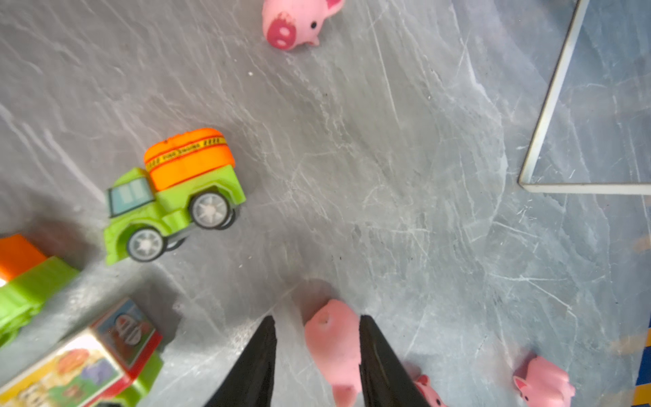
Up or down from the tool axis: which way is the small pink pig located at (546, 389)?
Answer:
down
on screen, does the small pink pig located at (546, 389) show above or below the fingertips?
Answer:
below
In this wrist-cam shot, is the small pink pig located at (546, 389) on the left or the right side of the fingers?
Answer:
right
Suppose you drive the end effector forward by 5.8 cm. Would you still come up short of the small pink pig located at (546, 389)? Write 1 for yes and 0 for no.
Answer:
0
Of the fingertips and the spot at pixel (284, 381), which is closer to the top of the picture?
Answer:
the fingertips
